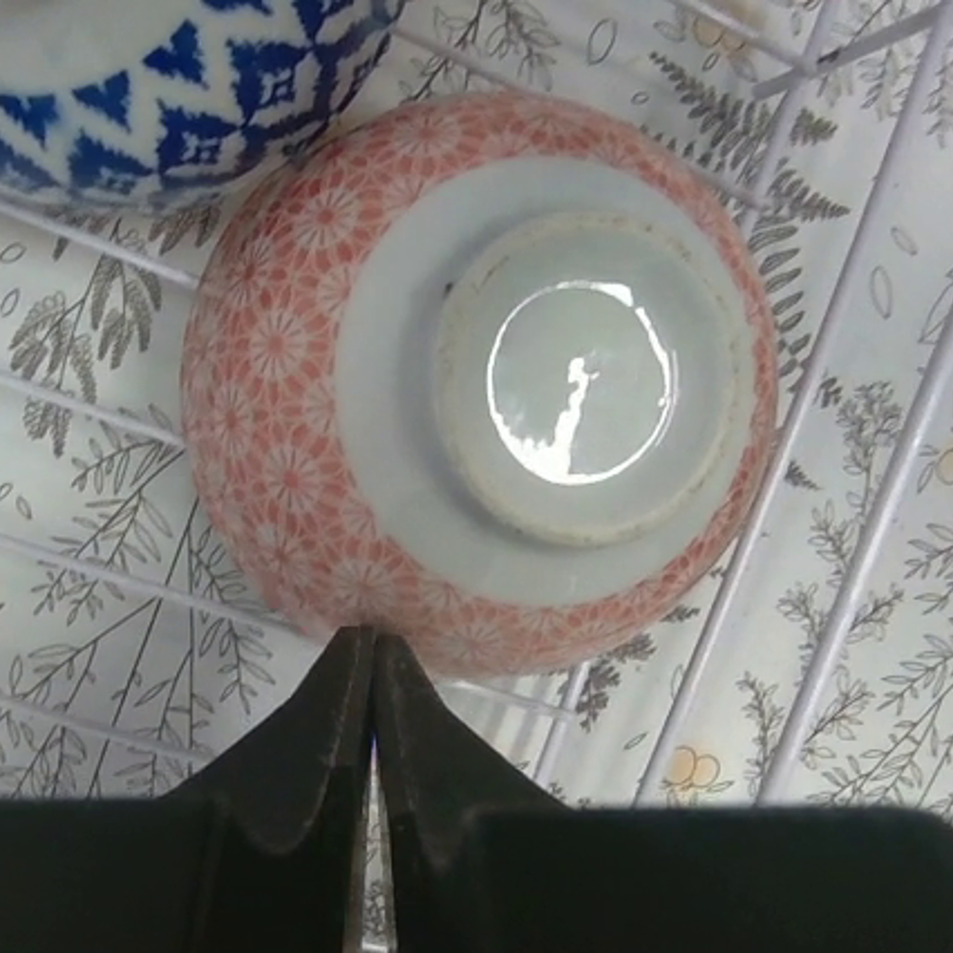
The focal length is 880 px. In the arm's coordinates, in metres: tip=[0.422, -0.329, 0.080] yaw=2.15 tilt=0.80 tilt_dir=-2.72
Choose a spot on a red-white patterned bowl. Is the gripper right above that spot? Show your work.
Red-white patterned bowl: at (479, 341)
Going straight down, the gripper lands at: (337, 600)
Offset right in the image: about 0.011 m
Offset up in the image: about 0.049 m
Image right, in the arm's axes = (cos(yaw), sin(yaw)) = (cos(2.15), sin(2.15)) = (-0.547, 0.837)
Image up, in the arm's axes = (-sin(yaw), cos(yaw)) = (-0.837, -0.547)
Move = offset right * image right + offset up * image up = 0.011 * (-0.547, 0.837) + 0.049 * (-0.837, -0.547) = (-0.047, -0.018) m
Goal = tip + move = (0.422, -0.329) + (-0.047, -0.018) = (0.375, -0.347) m
Distance to move = sqrt((-0.047)^2 + (-0.018)^2) = 0.050 m
Lined up (within 0.02 m)? 0.050 >= 0.02, so no
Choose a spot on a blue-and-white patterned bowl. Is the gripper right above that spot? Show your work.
Blue-and-white patterned bowl: at (57, 101)
Going straight down, the gripper lands at: (337, 600)
Offset right in the image: about -0.047 m
Offset up in the image: about 0.082 m
Image right, in the arm's axes = (cos(yaw), sin(yaw)) = (cos(2.15), sin(2.15)) = (-0.547, 0.837)
Image up, in the arm's axes = (-sin(yaw), cos(yaw)) = (-0.837, -0.547)
Move = offset right * image right + offset up * image up = -0.047 * (-0.547, 0.837) + 0.082 * (-0.837, -0.547) = (-0.043, -0.084) m
Goal = tip + move = (0.422, -0.329) + (-0.043, -0.084) = (0.379, -0.413) m
Distance to move = sqrt((-0.043)^2 + (-0.084)^2) = 0.094 m
Lined up (within 0.02 m)? 0.094 >= 0.02, so no
